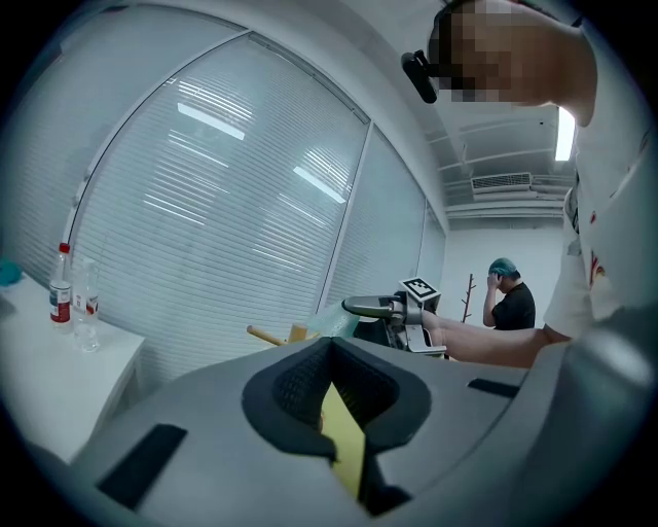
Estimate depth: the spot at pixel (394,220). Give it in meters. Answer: Close to 1.130 meters.
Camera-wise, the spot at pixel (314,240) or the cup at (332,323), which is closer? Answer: The cup at (332,323), it seems.
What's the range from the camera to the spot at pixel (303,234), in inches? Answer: Roughly 27.2 inches from the viewpoint.
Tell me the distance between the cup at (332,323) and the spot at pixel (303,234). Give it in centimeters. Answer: ~51.7 centimeters
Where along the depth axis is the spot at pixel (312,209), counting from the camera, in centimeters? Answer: Looks like 70.6 centimeters.
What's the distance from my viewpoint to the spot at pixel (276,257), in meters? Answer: It's 0.620 meters away.
